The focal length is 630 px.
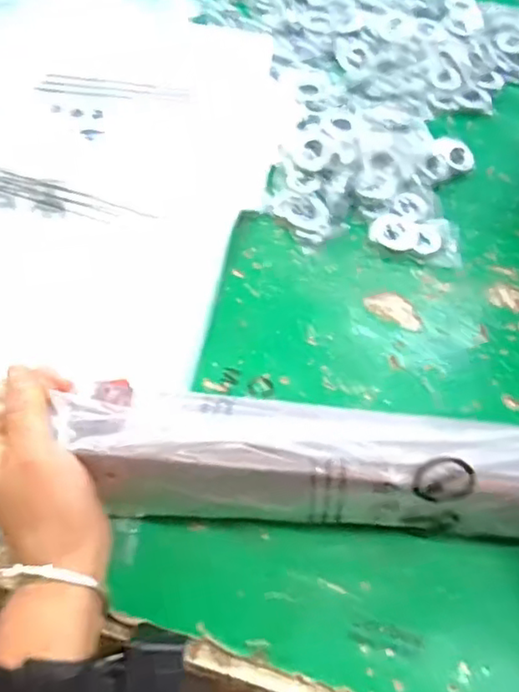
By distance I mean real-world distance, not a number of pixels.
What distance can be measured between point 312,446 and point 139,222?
10.45 inches

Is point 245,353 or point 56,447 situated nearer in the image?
point 56,447

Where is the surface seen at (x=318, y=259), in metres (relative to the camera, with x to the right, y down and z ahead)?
(0.049, -0.073, 0.523)

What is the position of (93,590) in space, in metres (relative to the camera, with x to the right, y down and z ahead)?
(-0.087, 0.127, 0.338)

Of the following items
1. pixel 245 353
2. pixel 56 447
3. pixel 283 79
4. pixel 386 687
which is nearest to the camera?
pixel 56 447

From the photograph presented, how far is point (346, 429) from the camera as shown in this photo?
0.362 meters

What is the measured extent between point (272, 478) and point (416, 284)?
9.23 inches

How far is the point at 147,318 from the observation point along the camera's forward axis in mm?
485

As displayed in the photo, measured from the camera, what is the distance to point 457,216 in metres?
0.555

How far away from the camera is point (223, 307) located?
49.5 cm

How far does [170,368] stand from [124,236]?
12.7 centimetres

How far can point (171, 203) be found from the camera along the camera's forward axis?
0.531 metres

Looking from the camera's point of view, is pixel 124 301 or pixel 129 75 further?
pixel 129 75

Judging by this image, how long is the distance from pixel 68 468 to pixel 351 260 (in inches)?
11.51

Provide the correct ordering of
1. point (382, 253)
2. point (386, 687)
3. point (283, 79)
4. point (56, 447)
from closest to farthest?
point (56, 447), point (386, 687), point (382, 253), point (283, 79)

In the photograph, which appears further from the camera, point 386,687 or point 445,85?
point 445,85

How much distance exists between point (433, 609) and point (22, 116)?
1.722 ft

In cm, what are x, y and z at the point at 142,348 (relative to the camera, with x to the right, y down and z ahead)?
(-8.8, 0.1, 47.3)

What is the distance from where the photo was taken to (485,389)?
1.546 ft

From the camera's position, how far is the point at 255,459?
0.349 metres

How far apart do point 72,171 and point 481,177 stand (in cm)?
37.4

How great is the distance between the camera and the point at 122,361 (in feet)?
1.533

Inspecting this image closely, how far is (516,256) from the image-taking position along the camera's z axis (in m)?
0.536
